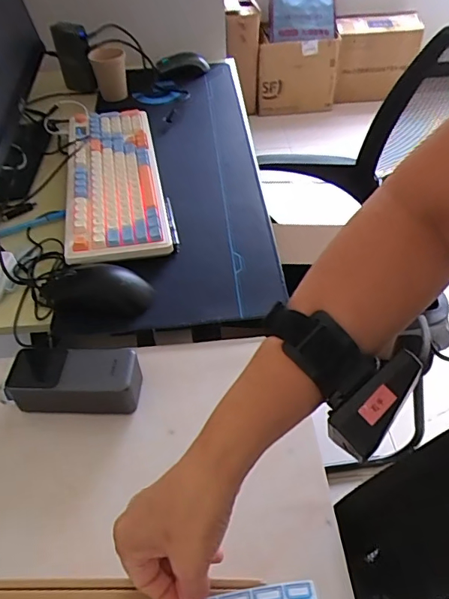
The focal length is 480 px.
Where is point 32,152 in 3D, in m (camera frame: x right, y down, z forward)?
(-0.341, -0.261, 0.852)

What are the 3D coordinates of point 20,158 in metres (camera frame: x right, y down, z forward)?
(-0.377, -0.262, 0.887)

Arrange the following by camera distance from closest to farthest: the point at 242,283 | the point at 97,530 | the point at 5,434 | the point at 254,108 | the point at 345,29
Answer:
1. the point at 97,530
2. the point at 5,434
3. the point at 242,283
4. the point at 345,29
5. the point at 254,108

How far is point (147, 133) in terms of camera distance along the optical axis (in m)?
0.879

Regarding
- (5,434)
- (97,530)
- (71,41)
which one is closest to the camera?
(97,530)

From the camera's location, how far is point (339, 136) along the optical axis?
7.596ft

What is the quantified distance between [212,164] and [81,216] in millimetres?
251

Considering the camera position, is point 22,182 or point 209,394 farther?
point 22,182

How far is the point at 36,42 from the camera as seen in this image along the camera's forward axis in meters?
1.012

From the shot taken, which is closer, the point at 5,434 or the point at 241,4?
the point at 5,434

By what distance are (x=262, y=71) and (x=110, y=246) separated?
2.005 meters

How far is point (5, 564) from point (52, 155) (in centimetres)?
66.3

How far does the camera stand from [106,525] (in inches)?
17.98

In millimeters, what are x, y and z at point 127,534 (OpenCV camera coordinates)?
(-59, 144, 292)

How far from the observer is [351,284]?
29.1 cm

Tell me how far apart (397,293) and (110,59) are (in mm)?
914

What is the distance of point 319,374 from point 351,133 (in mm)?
2267

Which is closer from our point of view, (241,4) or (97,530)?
(97,530)

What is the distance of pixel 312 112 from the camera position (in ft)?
8.493

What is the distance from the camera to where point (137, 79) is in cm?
111.9

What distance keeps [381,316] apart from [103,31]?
1038 millimetres

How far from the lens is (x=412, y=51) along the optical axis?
2.447 meters

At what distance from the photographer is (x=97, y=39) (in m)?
1.033
